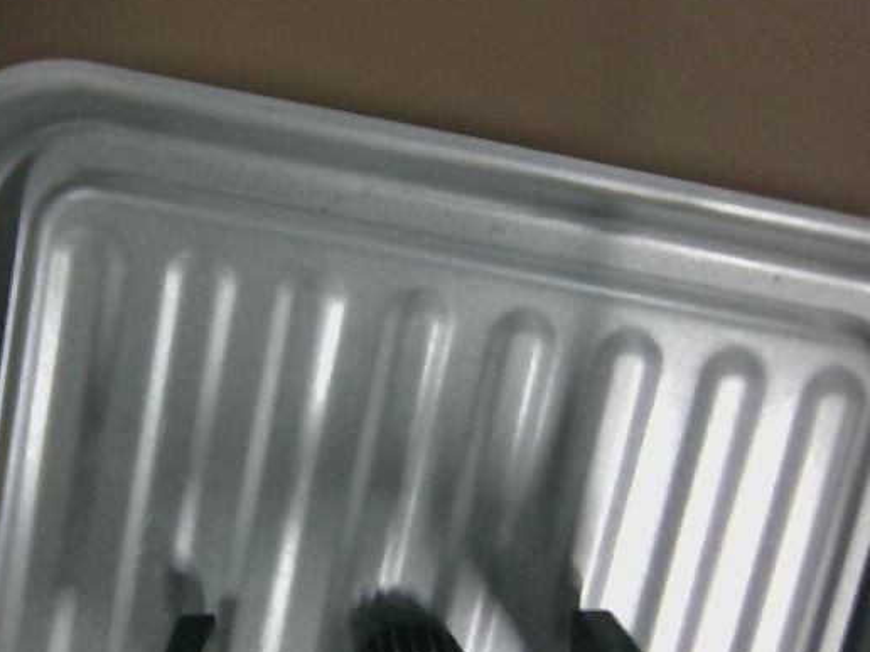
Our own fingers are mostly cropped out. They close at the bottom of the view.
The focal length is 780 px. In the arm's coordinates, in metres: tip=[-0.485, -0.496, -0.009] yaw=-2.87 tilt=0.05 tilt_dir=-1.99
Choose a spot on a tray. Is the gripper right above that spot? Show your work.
Tray: pixel (735, 467)
Where the gripper would land: (391, 647)
Error right in the image ≈ 0.067 m
Error up in the image ≈ 0.036 m
Image right, in the arm's axes = (cos(yaw), sin(yaw)) = (cos(-2.87), sin(-2.87)) = (-0.963, -0.268)
Image up, in the arm's axes = (-sin(yaw), cos(yaw)) = (0.268, -0.963)
Move = error right × image right + error up × image up = 0.067 × (-0.963, -0.268) + 0.036 × (0.268, -0.963) = (-0.055, -0.053) m
Target = tip + move = (-0.485, -0.496) + (-0.055, -0.053) = (-0.540, -0.549) m
Length of the move = √((-0.055)² + (-0.053)²) = 0.076 m
Lined up (within 0.02 m)? 0.076 ≥ 0.02, so no
